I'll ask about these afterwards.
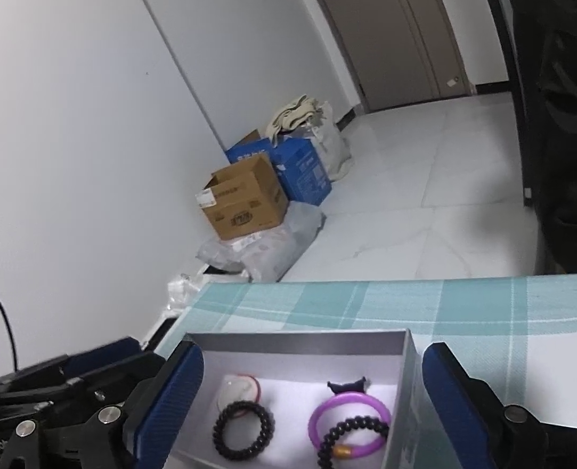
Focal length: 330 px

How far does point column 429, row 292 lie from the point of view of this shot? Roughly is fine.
roughly 25 cm
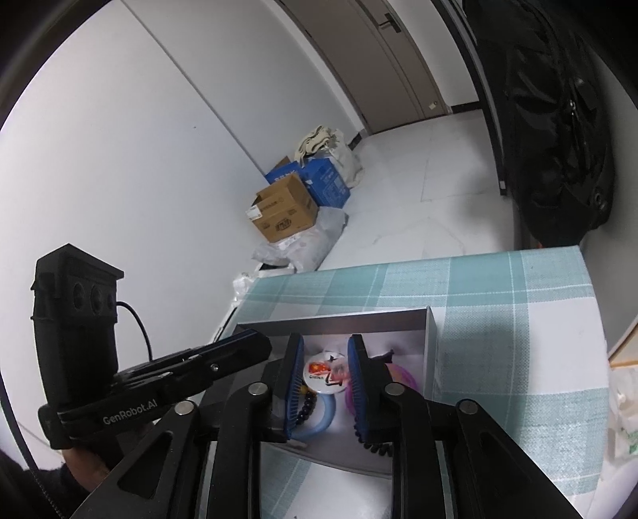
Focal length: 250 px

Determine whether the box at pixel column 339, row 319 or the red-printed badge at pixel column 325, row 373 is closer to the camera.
the box
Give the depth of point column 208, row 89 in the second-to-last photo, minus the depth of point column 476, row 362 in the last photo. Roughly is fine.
116 cm
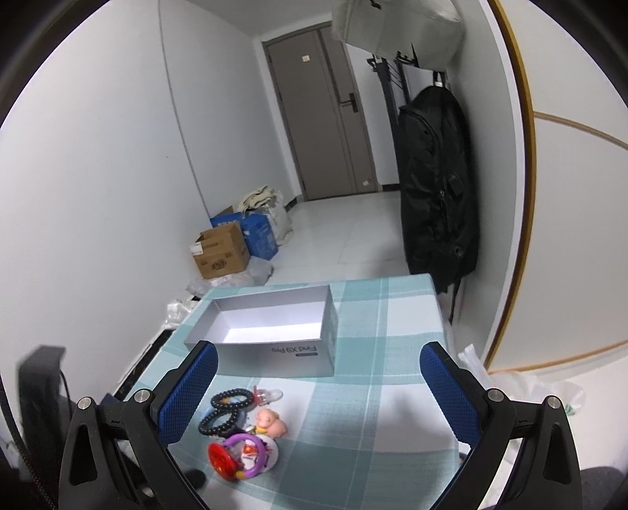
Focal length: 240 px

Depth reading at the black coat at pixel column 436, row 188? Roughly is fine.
roughly 39 cm
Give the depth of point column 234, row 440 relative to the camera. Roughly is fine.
roughly 18 cm
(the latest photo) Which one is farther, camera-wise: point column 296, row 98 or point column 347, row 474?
point column 296, row 98
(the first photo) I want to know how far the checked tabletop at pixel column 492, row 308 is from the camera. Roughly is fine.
roughly 21 cm
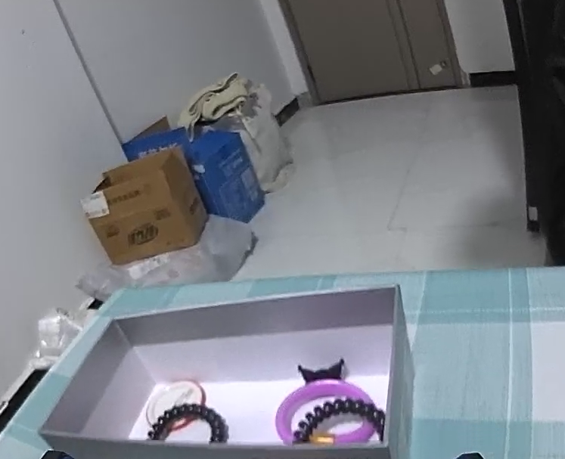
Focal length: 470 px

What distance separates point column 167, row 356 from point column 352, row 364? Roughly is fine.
roughly 12 cm
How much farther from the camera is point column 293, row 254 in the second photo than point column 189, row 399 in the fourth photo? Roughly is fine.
76 cm
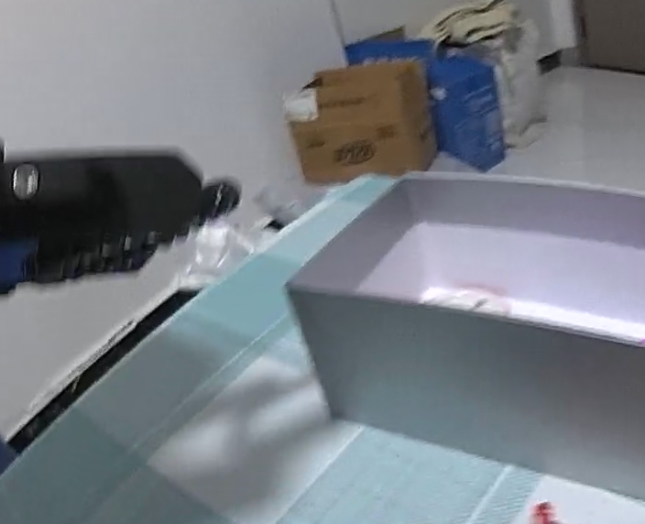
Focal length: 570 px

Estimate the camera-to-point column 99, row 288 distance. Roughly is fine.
roughly 101 cm
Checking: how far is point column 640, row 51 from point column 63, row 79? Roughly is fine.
roughly 218 cm
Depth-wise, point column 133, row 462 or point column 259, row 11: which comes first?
point column 133, row 462
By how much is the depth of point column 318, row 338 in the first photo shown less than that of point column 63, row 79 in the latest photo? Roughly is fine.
70 cm
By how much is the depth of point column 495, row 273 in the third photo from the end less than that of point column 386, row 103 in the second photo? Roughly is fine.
144 cm
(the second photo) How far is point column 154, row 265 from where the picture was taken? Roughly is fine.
roughly 81 cm
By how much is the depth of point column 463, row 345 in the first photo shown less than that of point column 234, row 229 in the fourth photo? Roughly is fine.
109 cm
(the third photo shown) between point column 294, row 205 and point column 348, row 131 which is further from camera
point column 294, row 205
